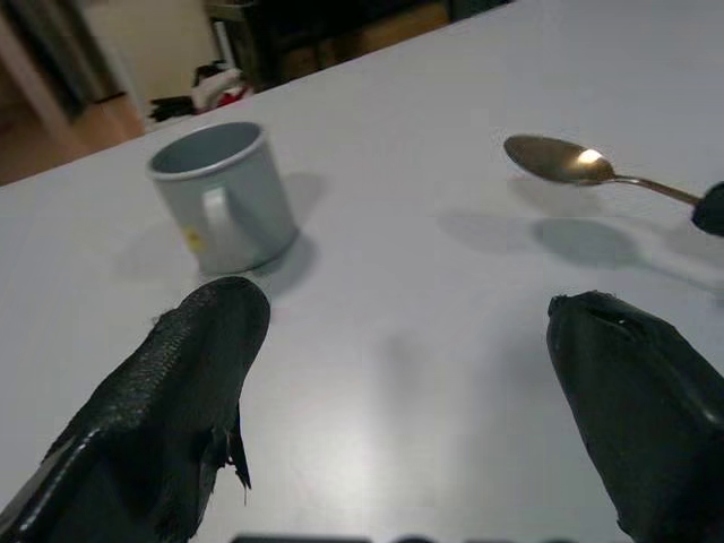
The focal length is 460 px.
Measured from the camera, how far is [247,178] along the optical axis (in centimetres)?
28.4

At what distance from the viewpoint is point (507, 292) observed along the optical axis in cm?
25.3

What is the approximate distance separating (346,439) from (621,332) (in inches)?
6.03

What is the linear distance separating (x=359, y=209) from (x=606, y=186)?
172 mm

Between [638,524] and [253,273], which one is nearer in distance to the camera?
[638,524]

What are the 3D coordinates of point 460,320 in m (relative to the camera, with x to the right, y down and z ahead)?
(0.050, 0.026, 0.245)

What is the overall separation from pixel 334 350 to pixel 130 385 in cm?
18.8

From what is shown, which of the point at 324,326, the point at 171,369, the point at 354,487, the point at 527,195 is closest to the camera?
the point at 171,369

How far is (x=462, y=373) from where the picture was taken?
0.219 m

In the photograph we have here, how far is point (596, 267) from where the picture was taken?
254mm

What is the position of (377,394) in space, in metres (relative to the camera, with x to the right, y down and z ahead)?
(0.005, 0.059, 0.220)

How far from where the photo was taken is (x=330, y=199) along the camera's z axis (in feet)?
1.211

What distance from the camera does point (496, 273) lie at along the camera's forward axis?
0.877 feet

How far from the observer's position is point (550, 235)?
0.282 metres

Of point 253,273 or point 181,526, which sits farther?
point 253,273

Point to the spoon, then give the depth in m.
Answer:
(561,162), 0.257 m

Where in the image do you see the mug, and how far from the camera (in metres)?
[222,192], 0.273 metres

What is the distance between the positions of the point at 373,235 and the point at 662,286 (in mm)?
172

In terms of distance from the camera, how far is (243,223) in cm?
29.1
